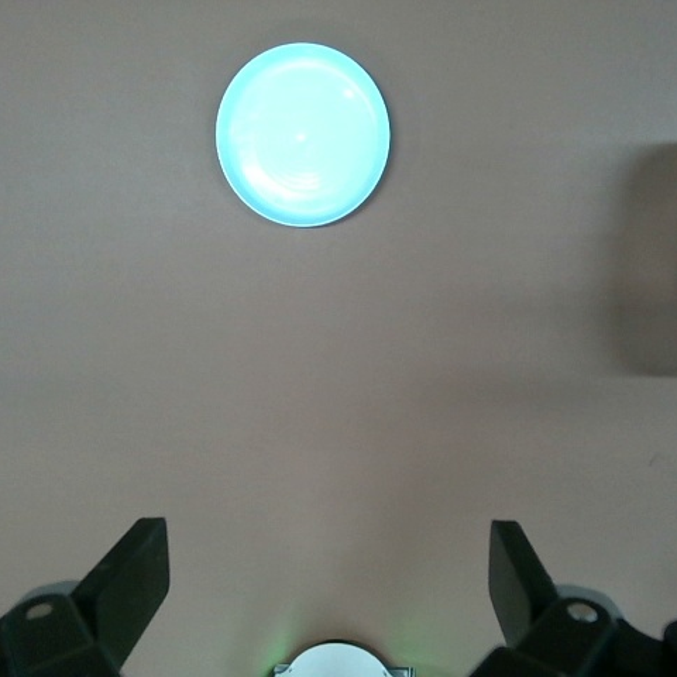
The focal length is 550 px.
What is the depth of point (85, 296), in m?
0.64
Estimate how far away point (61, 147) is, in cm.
60.7
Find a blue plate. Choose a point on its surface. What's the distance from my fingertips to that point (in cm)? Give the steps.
Where the fingertips would meet: pixel (328, 551), depth ≈ 16.4 cm
Blue plate: pixel (303, 120), depth ≈ 58.3 cm
Ahead = object depth - fingertip depth = 58.3 - 16.4 = 41.9 cm
Right of the fingertips ≈ -5.3 cm
Down from the fingertips ≈ -30.2 cm
Total distance = √(ahead² + right² + down²) = √(41.9² + (-5.3)² + (-30.2)²) = 51.9 cm
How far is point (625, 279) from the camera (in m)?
0.61
